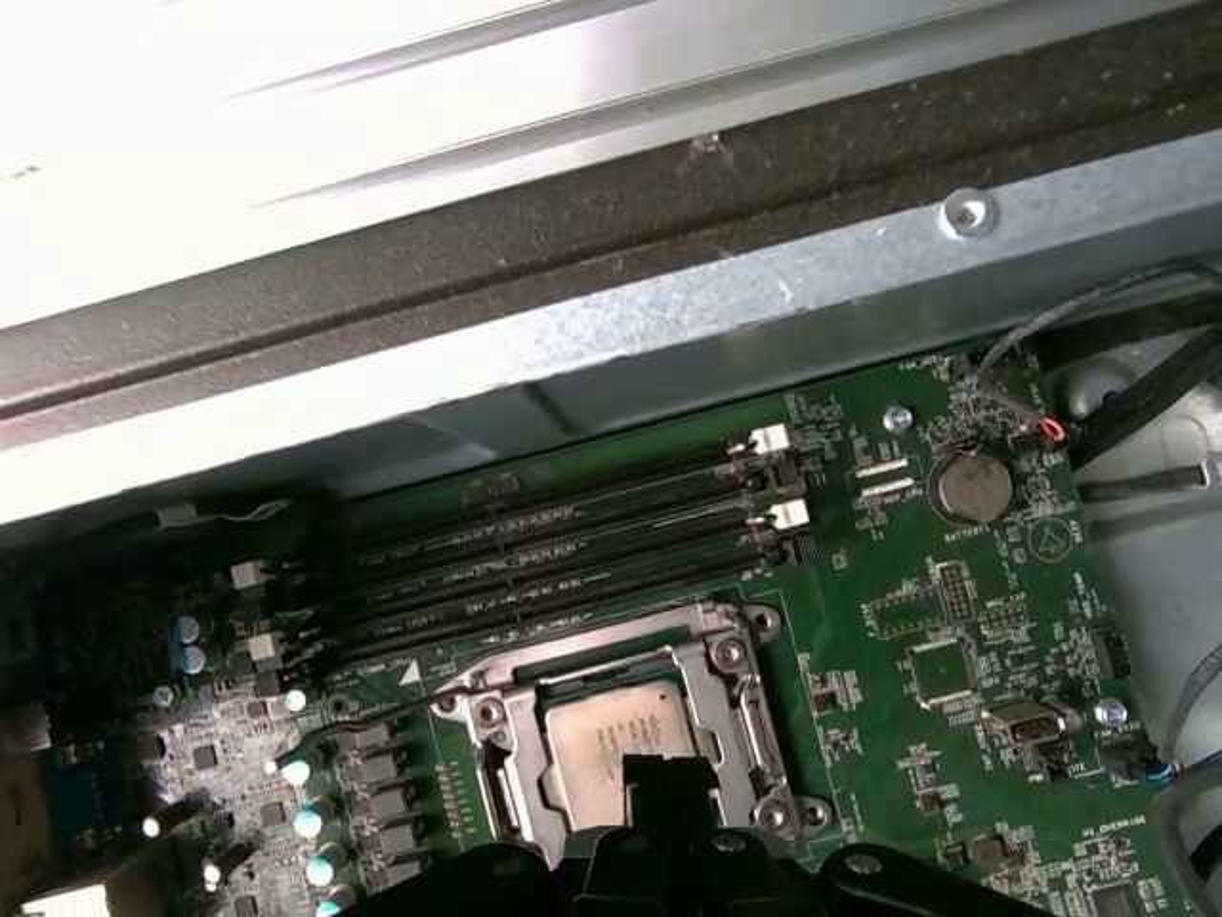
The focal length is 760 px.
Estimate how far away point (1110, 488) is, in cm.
22.7
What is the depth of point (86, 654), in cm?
22.4
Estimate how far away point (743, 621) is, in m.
0.214
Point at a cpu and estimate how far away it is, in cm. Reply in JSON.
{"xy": [608, 734], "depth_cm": 20.9}
